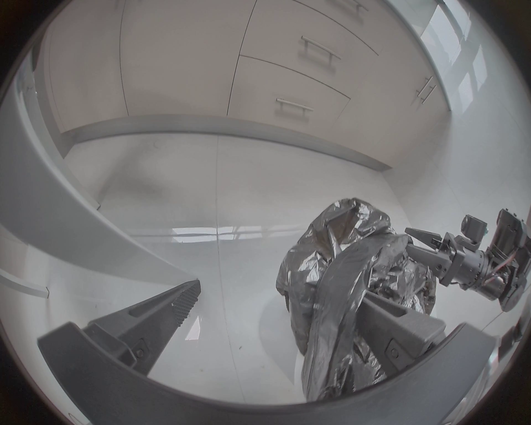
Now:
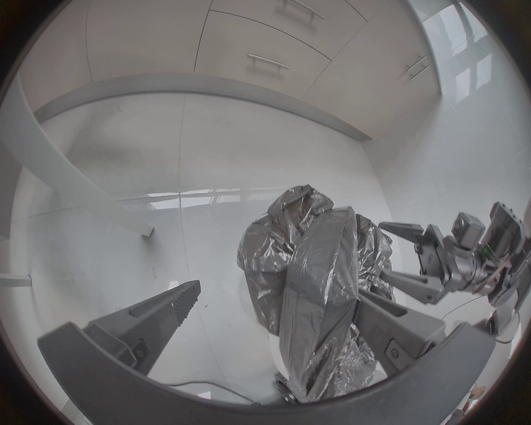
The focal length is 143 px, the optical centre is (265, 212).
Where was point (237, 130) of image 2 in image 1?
[268, 170]
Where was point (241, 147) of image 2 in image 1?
[273, 187]
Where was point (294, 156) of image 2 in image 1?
[322, 193]
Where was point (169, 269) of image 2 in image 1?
[204, 308]
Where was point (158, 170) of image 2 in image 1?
[195, 207]
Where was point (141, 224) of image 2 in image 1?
[177, 260]
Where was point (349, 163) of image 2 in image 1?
[374, 194]
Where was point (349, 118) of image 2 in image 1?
[369, 150]
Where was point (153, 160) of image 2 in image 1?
[189, 197]
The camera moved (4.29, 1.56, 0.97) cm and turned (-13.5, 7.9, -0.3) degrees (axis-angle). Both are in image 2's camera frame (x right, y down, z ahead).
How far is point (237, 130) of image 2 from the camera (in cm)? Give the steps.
Match in image 1: (268, 170)
Lens distortion: too large to triangulate
Depth by eye ≈ 46.9 cm
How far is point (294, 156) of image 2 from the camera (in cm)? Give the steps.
Match in image 1: (322, 193)
Lens distortion: small
With the camera's turn undone = (322, 193) rotated by (13.5, -7.9, 0.3) degrees = (303, 159)
Disparity in x = 303 − 294 = 9 px, too small to triangulate
Depth by eye ≈ 54.9 cm
